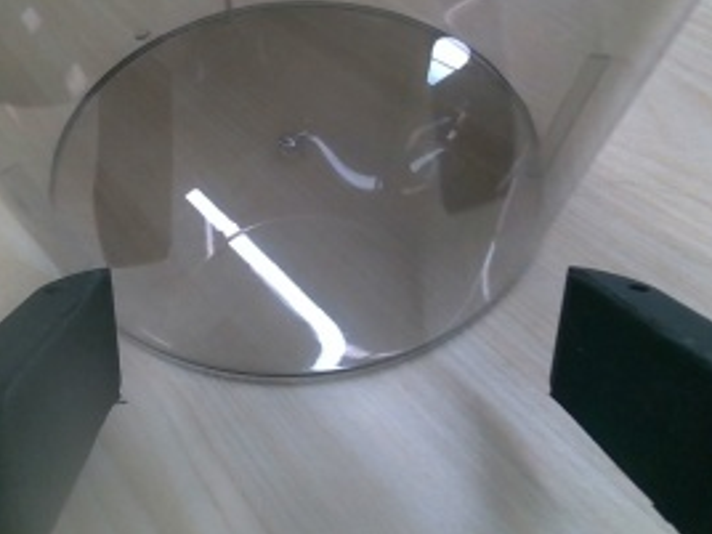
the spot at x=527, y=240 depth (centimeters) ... 15
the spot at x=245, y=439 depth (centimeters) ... 12
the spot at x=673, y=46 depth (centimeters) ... 20
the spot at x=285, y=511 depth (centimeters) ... 11
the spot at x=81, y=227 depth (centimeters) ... 15
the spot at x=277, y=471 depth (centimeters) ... 12
